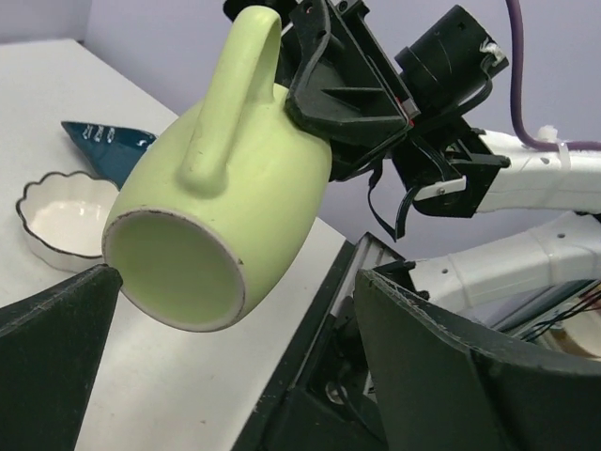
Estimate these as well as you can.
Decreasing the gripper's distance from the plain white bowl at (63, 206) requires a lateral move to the left.
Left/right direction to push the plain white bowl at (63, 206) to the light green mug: right.
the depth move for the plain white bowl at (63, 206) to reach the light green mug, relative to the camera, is closer
